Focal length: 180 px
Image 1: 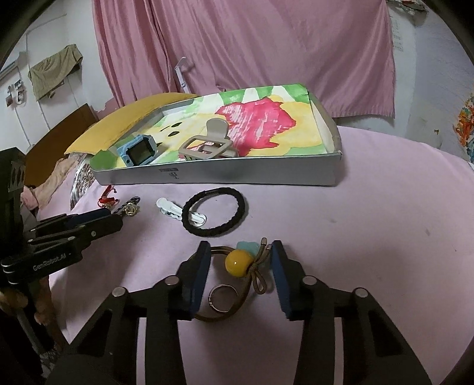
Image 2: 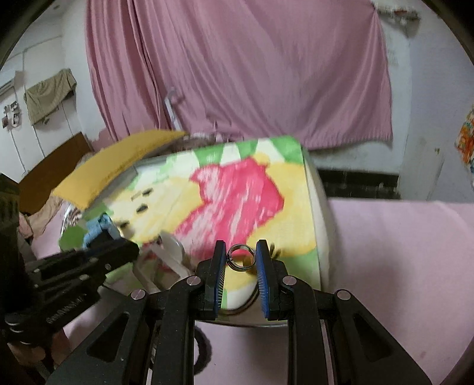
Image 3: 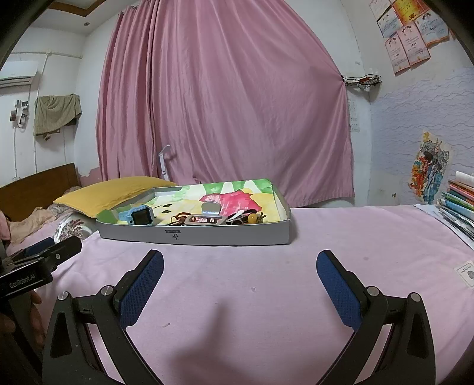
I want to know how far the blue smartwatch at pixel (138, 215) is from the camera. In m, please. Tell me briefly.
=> Somewhere near 0.289 m.
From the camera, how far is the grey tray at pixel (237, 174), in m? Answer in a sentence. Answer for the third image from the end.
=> The depth is 0.166 m.
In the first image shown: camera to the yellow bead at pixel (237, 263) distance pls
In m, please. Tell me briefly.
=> Around 0.109 m.
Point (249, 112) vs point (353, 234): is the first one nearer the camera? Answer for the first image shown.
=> no
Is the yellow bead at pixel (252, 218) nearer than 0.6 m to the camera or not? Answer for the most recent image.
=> yes
